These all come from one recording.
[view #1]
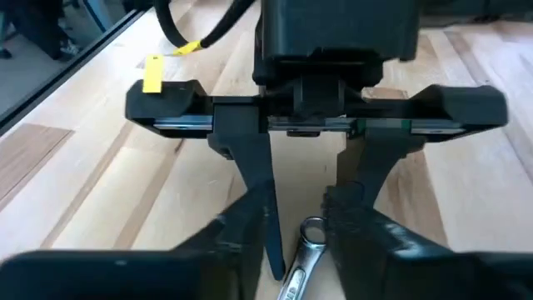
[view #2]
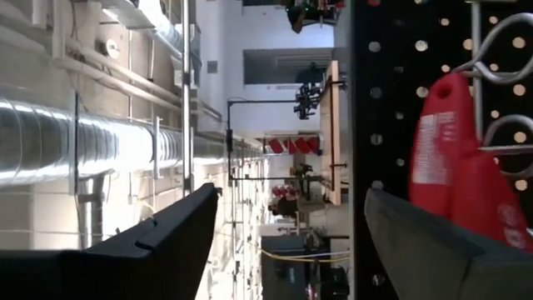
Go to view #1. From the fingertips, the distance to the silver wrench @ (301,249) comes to 5.5 cm.
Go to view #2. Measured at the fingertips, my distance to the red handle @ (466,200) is 6.7 cm.
